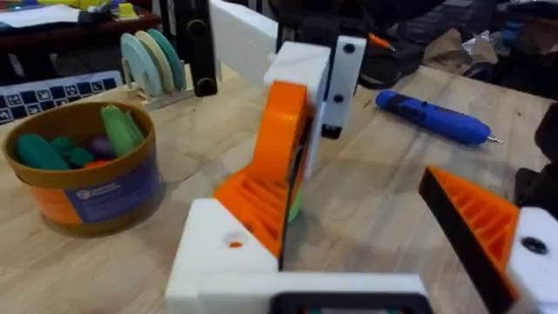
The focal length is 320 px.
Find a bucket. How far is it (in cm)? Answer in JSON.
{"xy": [96, 199], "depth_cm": 30.5}
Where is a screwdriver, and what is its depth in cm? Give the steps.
Pixel: (450, 123)
Edge pixels: (434, 131), (444, 108)
Size in the image = √((444 − 434)² + (131 − 108)²) = 25 px
Actual size ≈ 4.4 cm
Distance = focal length × actual size / size in the image = 320 × 4.4 / 25 = 56.3 cm
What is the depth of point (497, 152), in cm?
55.0
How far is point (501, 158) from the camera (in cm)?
53.3
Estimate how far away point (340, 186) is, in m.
0.445
